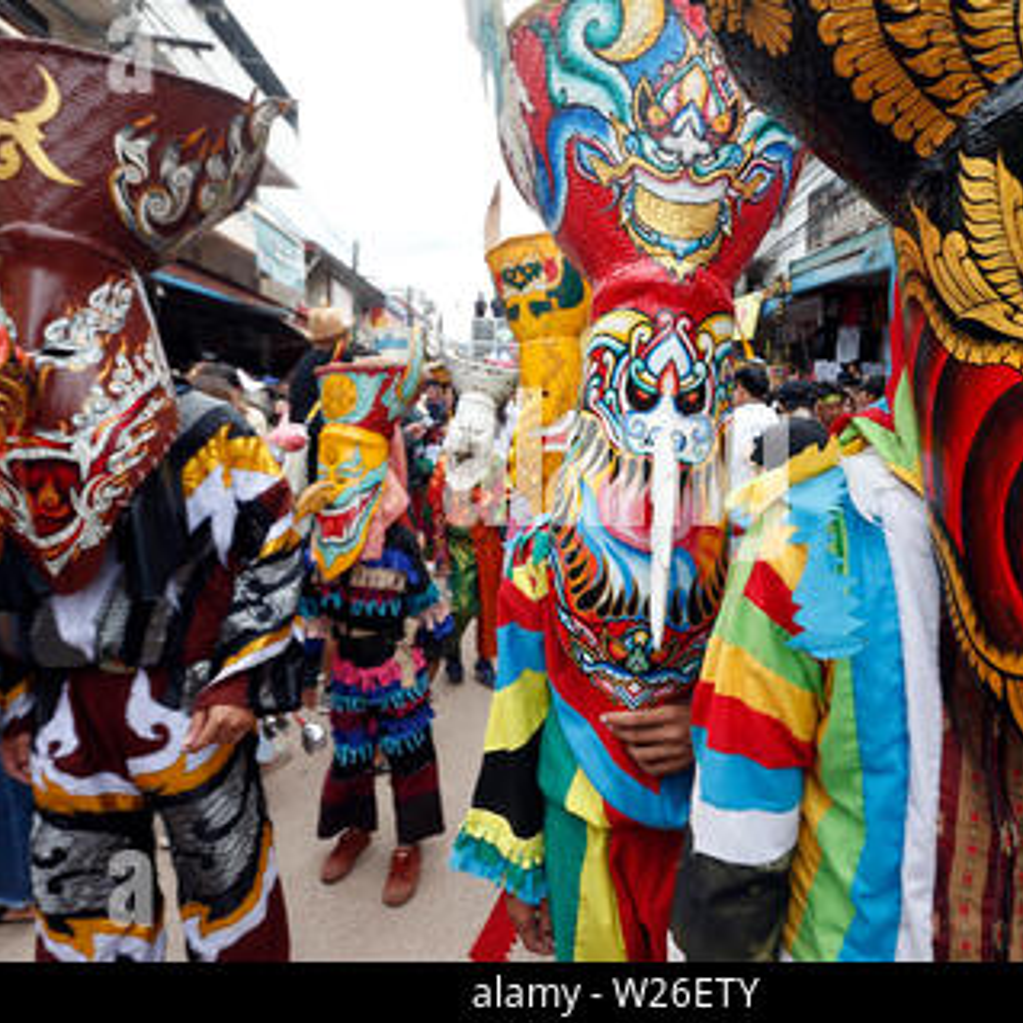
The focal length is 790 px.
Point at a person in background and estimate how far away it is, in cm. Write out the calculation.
Pixel: (373, 630)
Endpoints: (354, 360), (392, 905)
Span in the image = sqrt((392 - 354)**2 + (905 - 360)**2) = 546 px
True span ~ 163.6 cm
Distance from the camera = focal length * true span / span in the image = 790 * 163.6 / 546 = 236.7 cm
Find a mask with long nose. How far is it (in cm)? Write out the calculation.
Pixel: (75, 287)
Endpoints: (36, 562), (113, 62)
Span in the image = sqrt((113 - 36)**2 + (562 - 62)**2) = 506 px
True span ~ 83.6 cm
Distance from the camera = focal length * true span / span in the image = 790 * 83.6 / 506 = 130.5 cm
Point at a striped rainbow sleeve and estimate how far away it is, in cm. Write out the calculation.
Pixel: (514, 735)
Endpoints: (501, 886), (533, 530)
Span in the image = sqrt((533 - 501)**2 + (886 - 530)**2) = 357 px
True span ~ 58.4 cm
Distance from the camera = focal length * true span / span in the image = 790 * 58.4 / 357 = 129.2 cm
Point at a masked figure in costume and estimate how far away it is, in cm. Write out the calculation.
Pixel: (117, 511)
Endpoints: (65, 49), (161, 954)
Span in the image = sqrt((161 - 65)**2 + (954 - 49)**2) = 910 px
True span ~ 164.0 cm
Distance from the camera = focal length * true span / span in the image = 790 * 164.0 / 910 = 142.4 cm
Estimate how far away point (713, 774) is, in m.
0.893
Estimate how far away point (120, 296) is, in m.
1.361
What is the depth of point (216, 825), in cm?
150.8
